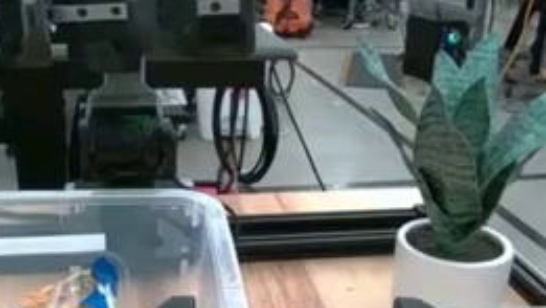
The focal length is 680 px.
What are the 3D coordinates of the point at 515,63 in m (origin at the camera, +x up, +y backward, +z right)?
(0.635, -5.002, 1.733)

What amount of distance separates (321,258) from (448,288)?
174mm

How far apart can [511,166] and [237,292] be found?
293 mm

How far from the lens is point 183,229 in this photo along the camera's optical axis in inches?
17.58

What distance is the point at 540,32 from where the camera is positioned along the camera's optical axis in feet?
15.505

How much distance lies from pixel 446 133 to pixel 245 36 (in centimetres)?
18.2

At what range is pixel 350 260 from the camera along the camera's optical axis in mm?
686

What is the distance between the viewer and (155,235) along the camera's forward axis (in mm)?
448

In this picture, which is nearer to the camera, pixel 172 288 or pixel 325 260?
pixel 172 288

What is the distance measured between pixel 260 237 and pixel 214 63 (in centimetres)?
29.4

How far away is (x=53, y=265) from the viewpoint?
44.3 cm

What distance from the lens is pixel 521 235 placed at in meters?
2.701

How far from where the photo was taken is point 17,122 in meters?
0.940

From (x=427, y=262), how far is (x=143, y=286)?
23.1 cm

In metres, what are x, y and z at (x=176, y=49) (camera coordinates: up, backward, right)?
(0.065, -0.425, -0.061)

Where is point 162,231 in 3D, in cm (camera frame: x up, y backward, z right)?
(-5.2, -44.7, -7.5)

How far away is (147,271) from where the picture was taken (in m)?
0.454

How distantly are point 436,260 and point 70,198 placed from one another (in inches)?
11.42

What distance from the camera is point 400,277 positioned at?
572mm
